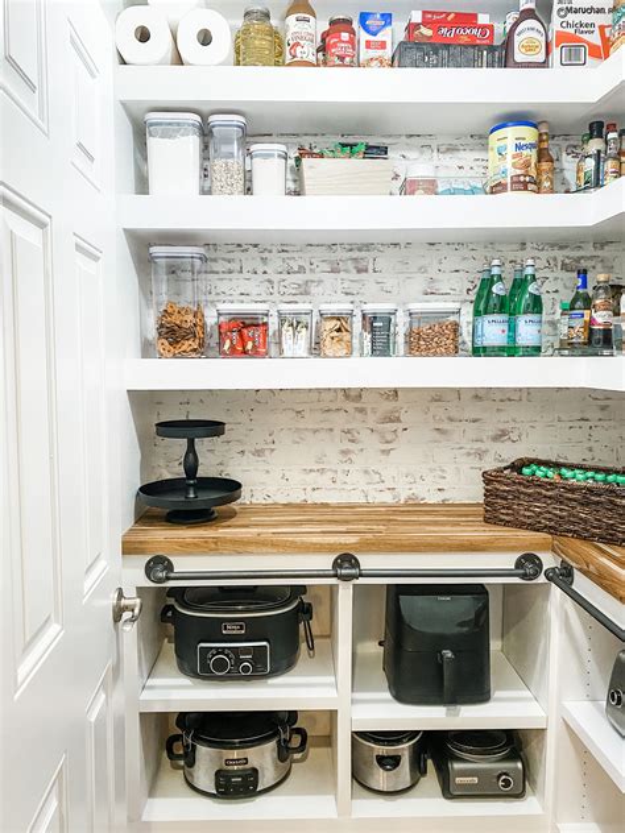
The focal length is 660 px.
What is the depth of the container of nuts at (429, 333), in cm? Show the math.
Endpoints: (406, 329), (460, 329)
Actual span ≈ 16.4 cm
Span in the image = 460 - 406 = 54 px
Depth = focal length × actual span / span in the image = 660 × 16.4 / 54 = 200.4 cm
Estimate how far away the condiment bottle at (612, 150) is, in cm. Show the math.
Endpoints: (611, 122), (608, 183)
Actual span ≈ 17.5 cm
Span in the image = √((611 - 608)² + (183 - 122)²) = 61 px
Depth = focal length × actual span / span in the image = 660 × 17.5 / 61 = 189.3 cm
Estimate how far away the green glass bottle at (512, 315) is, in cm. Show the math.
Endpoints: (518, 265), (508, 355)
Actual span ≈ 28.7 cm
Span in the image = √((518 - 508)² + (355 - 265)²) = 91 px
Depth = focal length × actual span / span in the image = 660 × 28.7 / 91 = 208.2 cm
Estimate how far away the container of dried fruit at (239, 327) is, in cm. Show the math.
Endpoints: (243, 303), (243, 357)
Actual span ≈ 16.2 cm
Span in the image = 357 - 303 = 54 px
Depth = focal length × actual span / span in the image = 660 × 16.2 / 54 = 198.0 cm
